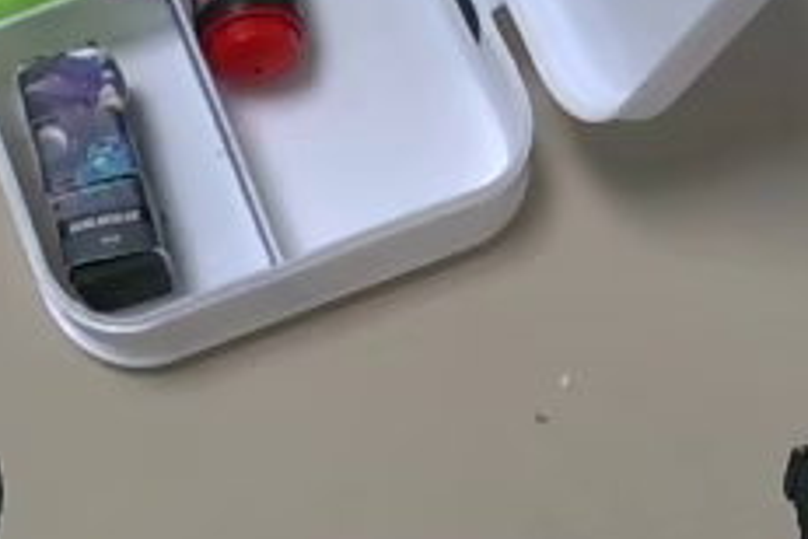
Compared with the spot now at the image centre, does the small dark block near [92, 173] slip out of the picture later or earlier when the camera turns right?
Earlier.
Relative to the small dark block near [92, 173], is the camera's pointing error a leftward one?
No.
